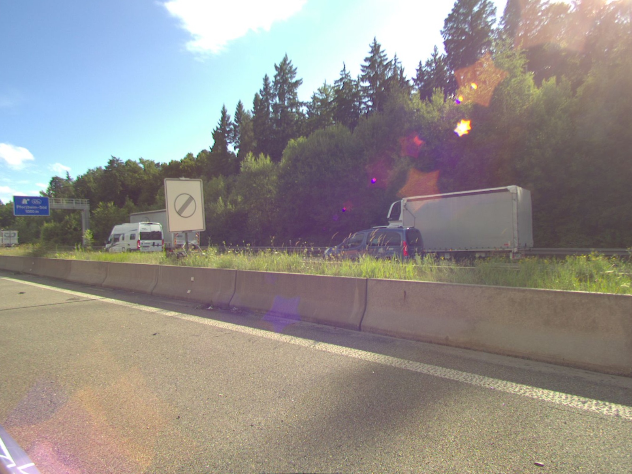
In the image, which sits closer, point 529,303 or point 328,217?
point 529,303

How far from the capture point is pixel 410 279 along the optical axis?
6.68m

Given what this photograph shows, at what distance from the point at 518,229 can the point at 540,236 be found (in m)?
0.82

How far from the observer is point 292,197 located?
35.1 m

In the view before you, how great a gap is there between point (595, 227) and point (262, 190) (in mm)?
29271

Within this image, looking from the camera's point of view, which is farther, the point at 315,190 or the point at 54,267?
the point at 315,190

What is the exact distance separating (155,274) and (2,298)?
4205 millimetres

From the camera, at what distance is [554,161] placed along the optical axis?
74.4 feet

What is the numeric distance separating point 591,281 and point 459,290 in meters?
1.58

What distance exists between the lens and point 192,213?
12254 mm

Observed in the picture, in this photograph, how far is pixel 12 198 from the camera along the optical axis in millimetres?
59265

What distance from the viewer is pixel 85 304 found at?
373 inches

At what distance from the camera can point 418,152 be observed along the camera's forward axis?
27.4 m

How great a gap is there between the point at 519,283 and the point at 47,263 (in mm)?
19202

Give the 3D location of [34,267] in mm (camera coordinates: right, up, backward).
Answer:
(-13599, -1436, -18750)

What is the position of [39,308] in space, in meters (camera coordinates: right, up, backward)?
(-6.38, -1.61, -8.94)

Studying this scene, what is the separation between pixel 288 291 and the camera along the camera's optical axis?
778 cm

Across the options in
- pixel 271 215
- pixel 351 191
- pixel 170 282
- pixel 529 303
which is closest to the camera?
pixel 529 303

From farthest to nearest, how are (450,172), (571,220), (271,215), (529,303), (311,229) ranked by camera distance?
(271,215) > (311,229) > (450,172) > (571,220) > (529,303)

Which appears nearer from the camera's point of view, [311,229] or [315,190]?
[315,190]

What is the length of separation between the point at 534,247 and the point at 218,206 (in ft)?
108

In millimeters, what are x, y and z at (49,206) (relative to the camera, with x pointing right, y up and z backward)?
(-43249, 4798, -62884)

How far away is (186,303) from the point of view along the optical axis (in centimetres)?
969
